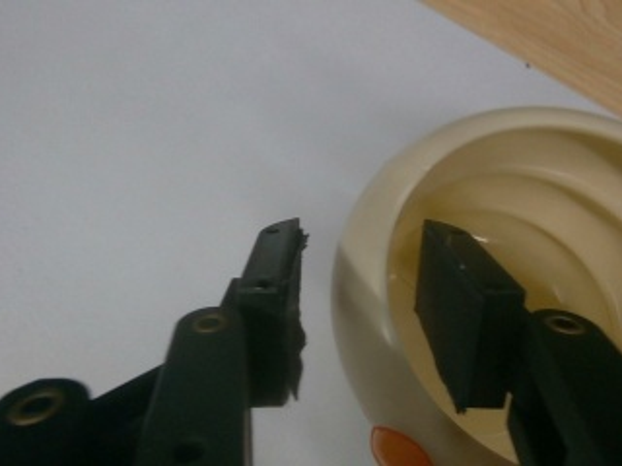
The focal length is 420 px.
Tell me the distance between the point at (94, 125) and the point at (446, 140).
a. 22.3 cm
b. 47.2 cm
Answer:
a.
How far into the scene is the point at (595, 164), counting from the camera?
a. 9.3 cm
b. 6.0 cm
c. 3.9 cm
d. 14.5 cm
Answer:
a.
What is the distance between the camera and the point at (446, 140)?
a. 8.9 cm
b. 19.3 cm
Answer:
a.
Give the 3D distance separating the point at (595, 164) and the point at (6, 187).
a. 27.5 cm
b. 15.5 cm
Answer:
a.
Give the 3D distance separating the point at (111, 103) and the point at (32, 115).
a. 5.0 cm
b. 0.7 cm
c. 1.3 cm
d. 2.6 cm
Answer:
a.
